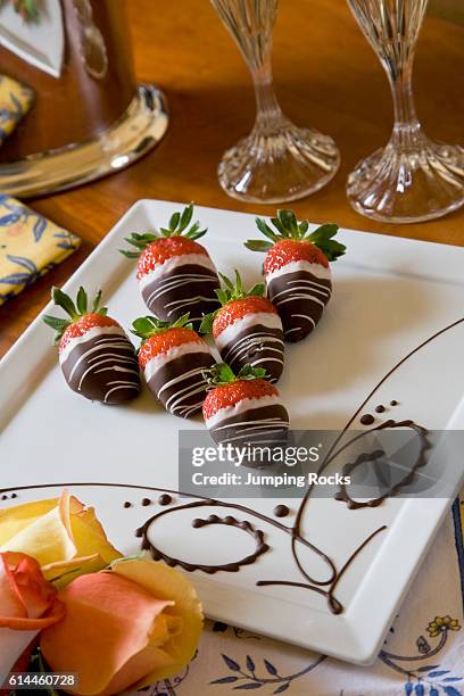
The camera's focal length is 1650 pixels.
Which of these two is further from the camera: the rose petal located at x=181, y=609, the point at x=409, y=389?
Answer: The point at x=409, y=389 is the more distant one.
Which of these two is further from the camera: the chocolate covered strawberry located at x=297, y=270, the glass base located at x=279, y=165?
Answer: The glass base is the more distant one.
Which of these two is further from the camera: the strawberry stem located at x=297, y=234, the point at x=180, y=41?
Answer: The point at x=180, y=41 is the more distant one.
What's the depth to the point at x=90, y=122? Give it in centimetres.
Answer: It's 83.9 centimetres away.
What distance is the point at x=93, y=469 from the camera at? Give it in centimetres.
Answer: Somewhere near 65.9 centimetres.
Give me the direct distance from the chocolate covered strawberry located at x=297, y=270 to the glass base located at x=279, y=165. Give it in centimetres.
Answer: 13.3 centimetres or so.
